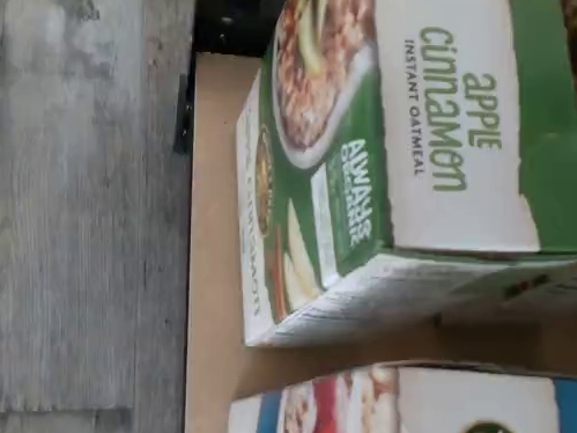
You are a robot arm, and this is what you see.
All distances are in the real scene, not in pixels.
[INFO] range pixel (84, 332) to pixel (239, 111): 16.6 cm
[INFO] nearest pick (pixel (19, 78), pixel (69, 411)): pixel (69, 411)
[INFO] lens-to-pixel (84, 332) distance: 42.8 cm
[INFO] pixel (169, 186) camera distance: 46.9 cm
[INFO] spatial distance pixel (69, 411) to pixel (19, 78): 22.5 cm
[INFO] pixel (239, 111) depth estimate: 40.7 cm
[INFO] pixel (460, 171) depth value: 19.0 cm
